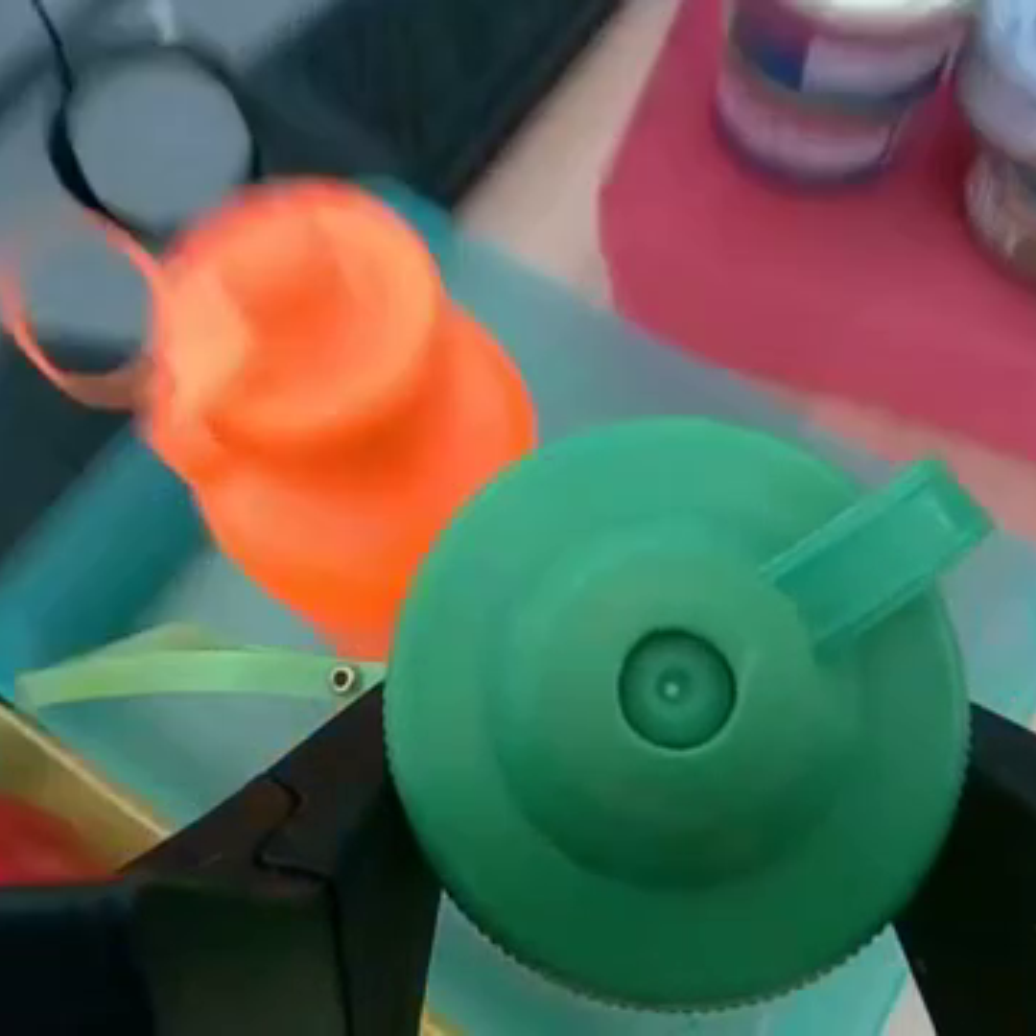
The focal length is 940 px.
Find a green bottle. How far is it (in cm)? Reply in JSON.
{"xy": [674, 715], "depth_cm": 7.0}
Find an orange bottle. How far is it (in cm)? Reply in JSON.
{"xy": [323, 389], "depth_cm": 16.2}
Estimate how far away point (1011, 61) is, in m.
0.307
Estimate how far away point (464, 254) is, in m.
0.313
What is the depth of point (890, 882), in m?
0.071
